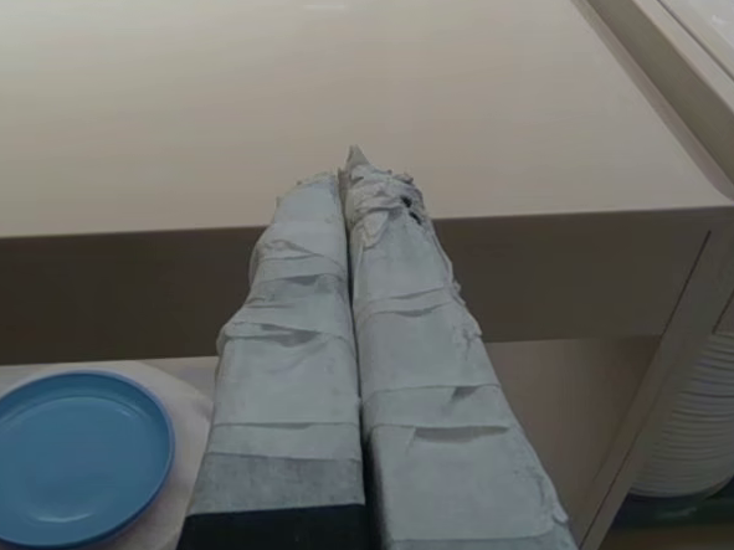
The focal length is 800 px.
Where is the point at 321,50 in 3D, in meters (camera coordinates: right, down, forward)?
(-0.028, -0.136, 0.479)

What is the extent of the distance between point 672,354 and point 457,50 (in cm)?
21.7

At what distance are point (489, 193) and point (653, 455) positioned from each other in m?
0.45

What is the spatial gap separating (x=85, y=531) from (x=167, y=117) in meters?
0.40

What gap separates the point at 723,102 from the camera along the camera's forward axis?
1.349 feet

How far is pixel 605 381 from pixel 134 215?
328mm

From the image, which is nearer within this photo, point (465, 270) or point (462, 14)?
point (465, 270)

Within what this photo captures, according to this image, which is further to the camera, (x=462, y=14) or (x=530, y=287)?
(x=462, y=14)

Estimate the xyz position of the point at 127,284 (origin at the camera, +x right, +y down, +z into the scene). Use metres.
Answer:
(-0.113, 0.005, 0.368)

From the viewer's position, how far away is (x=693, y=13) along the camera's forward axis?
1.580 ft

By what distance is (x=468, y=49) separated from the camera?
487mm

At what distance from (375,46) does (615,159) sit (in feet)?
0.52

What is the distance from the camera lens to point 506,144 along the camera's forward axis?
418 millimetres

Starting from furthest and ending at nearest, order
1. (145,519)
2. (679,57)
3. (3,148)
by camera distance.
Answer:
(145,519) > (679,57) > (3,148)

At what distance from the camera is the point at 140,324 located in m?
0.39

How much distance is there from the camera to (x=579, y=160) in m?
0.41

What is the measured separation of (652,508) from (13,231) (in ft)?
2.15

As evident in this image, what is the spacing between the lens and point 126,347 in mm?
403

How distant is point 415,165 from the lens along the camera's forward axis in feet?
1.32

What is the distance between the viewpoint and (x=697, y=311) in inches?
17.84

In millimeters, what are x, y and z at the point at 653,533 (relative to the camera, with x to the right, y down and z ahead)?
(269, 244, 806)

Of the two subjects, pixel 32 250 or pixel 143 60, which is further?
pixel 143 60

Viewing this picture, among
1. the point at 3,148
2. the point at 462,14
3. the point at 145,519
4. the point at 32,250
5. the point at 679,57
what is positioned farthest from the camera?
the point at 145,519
